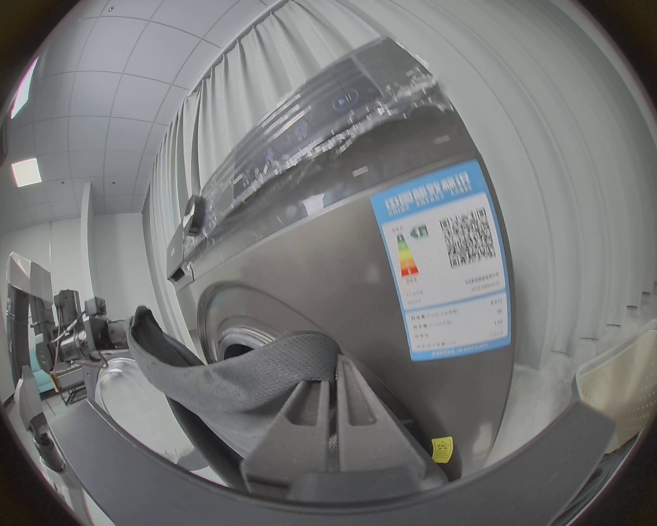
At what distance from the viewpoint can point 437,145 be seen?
0.083m

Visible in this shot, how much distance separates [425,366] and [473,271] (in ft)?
0.245

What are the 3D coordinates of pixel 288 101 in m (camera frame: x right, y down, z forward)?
(-0.038, -0.150, 0.130)

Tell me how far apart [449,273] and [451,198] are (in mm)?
44

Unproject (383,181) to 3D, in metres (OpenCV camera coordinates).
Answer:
(0.034, -0.050, 0.103)

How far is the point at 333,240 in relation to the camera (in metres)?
0.127

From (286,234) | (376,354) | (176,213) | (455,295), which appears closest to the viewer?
(455,295)

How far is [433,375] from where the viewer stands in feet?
0.345

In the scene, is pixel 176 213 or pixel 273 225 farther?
pixel 176 213

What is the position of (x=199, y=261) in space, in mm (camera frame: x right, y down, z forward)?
(-208, -1, 247)

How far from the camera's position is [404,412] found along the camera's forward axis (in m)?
0.121

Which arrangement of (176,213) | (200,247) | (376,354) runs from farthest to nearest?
(176,213) > (200,247) > (376,354)

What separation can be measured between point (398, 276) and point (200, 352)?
50.8 cm

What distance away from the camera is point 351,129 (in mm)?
96

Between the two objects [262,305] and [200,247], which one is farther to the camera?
[200,247]

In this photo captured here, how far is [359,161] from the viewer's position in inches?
4.16

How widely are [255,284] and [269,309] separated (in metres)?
0.032

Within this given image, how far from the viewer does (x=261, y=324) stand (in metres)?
0.206

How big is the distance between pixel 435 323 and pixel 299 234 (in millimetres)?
117

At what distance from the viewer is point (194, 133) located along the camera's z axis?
111.0cm

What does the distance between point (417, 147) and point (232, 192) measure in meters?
0.176

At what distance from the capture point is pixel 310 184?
0.415ft

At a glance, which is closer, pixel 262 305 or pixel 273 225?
pixel 273 225
